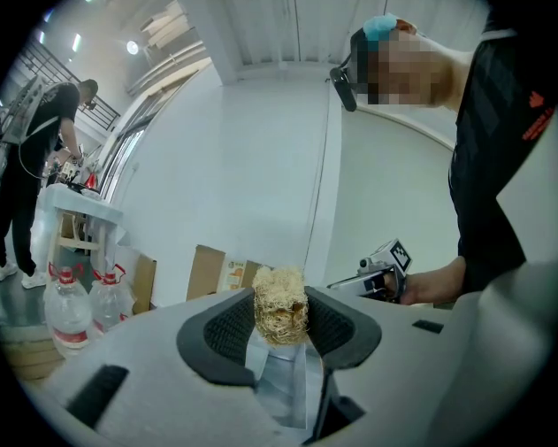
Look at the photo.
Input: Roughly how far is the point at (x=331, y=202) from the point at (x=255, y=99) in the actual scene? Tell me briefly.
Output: 115.5 cm
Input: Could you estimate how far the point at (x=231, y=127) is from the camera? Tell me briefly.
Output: About 89.1 cm.
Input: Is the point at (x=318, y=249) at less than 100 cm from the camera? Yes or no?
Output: yes
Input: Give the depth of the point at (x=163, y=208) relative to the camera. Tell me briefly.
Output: Maybe 83.1 cm.
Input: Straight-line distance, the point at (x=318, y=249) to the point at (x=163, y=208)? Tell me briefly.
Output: Somewhere around 112.8 cm.
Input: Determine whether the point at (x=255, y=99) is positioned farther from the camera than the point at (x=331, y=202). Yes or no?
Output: yes
